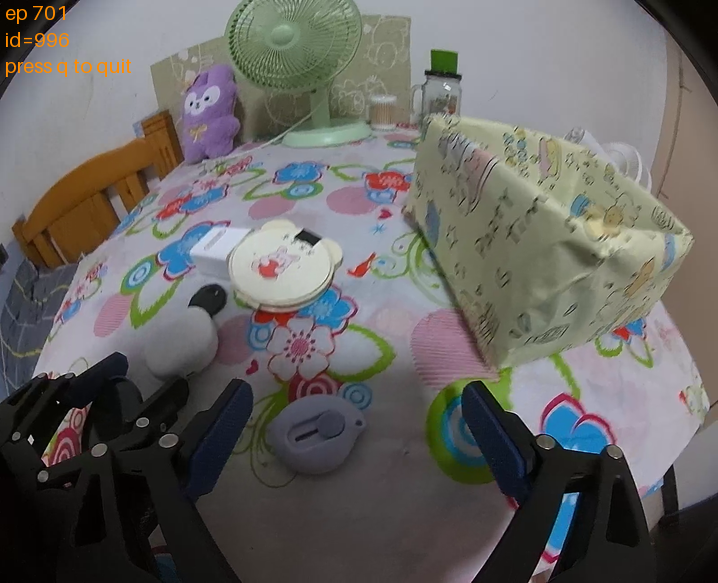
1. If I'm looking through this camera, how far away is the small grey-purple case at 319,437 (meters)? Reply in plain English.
From the viewpoint of this photo, the small grey-purple case at 319,437 is 0.114 metres away.
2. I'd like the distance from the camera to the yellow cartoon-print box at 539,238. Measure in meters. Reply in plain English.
In this image, the depth of the yellow cartoon-print box at 539,238 is roughly 0.082 metres.
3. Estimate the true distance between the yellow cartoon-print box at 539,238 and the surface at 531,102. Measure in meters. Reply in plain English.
The yellow cartoon-print box at 539,238 and the surface at 531,102 are 0.753 metres apart.
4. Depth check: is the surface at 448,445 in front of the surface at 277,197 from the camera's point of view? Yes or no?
yes
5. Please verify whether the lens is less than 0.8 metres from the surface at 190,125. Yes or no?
yes
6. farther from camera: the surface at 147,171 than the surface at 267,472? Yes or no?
yes
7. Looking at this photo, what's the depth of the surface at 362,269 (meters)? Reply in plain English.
Seen from the camera, the surface at 362,269 lies at a depth of 0.199 metres.
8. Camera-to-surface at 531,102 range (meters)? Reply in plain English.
From the viewpoint of this photo, the surface at 531,102 is 0.464 metres away.
